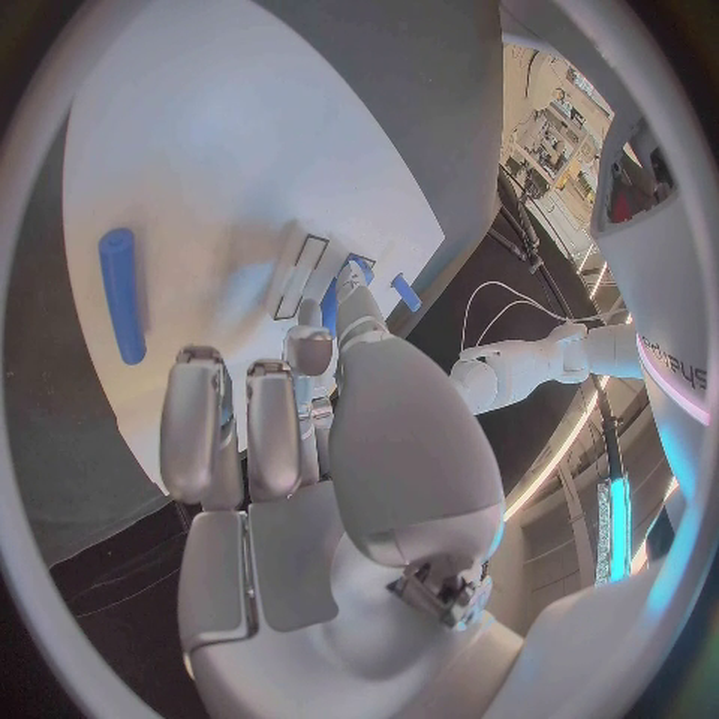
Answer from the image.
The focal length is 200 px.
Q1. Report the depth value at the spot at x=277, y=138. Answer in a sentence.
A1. The camera depth at the spot at x=277, y=138 is 2.5 in.

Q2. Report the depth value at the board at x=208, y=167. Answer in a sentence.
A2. The camera depth at the board at x=208, y=167 is 2.1 in.

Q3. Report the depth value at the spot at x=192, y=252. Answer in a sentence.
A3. The camera depth at the spot at x=192, y=252 is 2.8 in.

